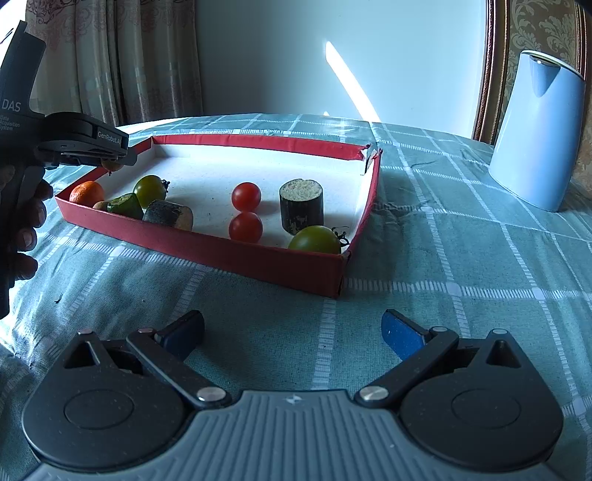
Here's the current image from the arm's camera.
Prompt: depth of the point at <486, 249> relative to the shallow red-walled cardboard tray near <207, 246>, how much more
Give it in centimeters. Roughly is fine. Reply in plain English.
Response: The gap is 3 cm.

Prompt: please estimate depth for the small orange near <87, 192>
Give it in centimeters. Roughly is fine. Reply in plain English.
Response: About 23 cm.

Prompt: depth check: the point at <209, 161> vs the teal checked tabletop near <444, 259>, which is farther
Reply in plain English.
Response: Looks like the point at <209, 161>.

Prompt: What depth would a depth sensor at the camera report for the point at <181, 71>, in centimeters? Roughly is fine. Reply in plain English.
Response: Around 103 cm.

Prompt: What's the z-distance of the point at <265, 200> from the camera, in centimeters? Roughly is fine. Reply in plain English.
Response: It's about 26 cm away.

